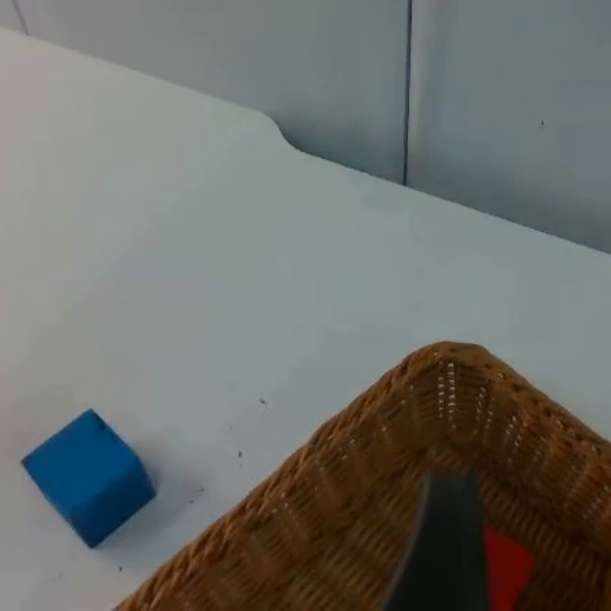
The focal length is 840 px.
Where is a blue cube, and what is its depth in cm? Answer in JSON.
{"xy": [89, 476], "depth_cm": 48.3}
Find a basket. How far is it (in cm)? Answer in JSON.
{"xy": [548, 425], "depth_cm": 48.6}
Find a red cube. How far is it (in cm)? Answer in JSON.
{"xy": [506, 561], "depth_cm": 43.8}
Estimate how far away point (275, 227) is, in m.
0.670
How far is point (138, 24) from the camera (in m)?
0.743
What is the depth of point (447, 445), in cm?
53.4
